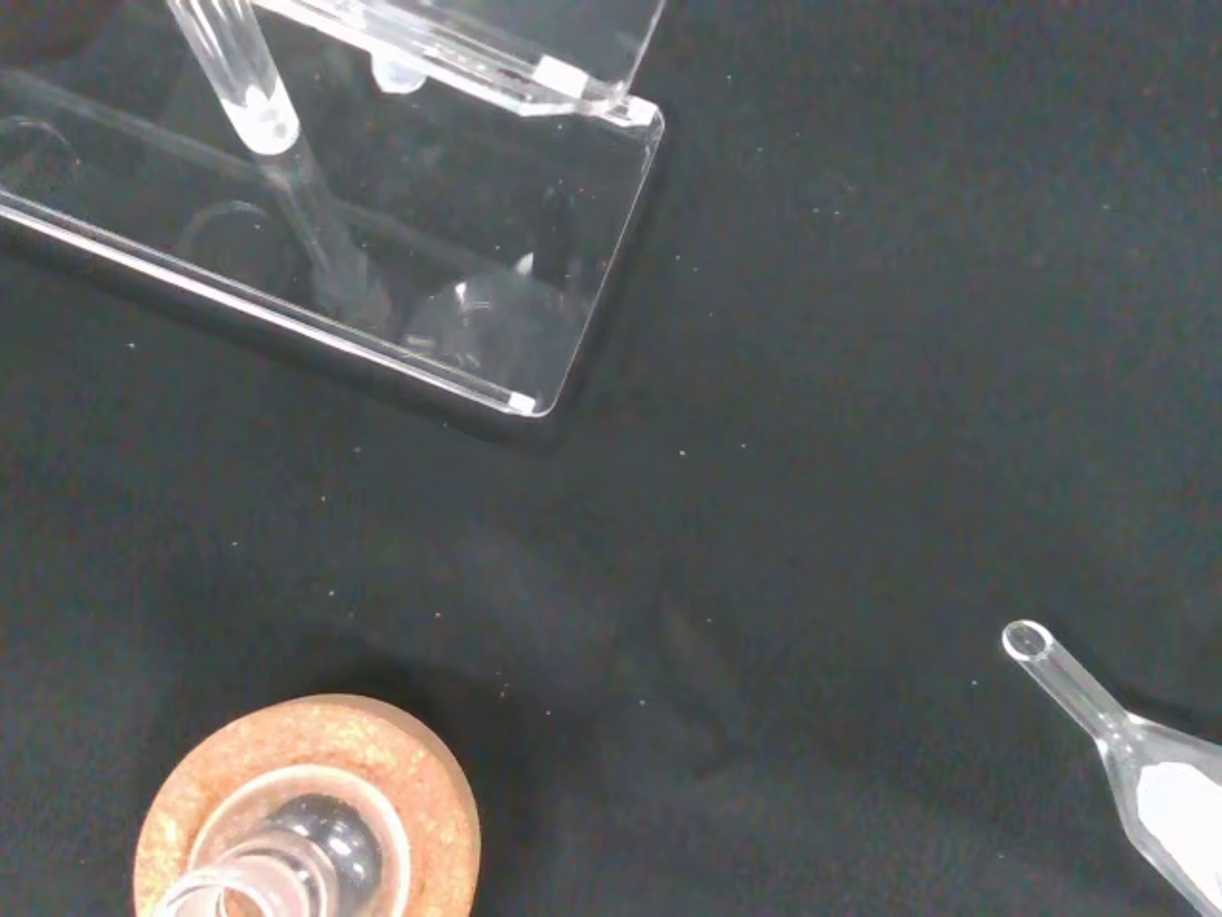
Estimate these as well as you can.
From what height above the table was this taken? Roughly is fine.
The camera is at 12 inches.

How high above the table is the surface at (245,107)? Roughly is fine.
Its height is 1 inch.

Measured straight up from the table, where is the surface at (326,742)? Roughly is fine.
Its height is 1 inch.

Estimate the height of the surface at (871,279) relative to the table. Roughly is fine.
It's 0 inches up.

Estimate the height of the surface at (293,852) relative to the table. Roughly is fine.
It's 2 inches up.

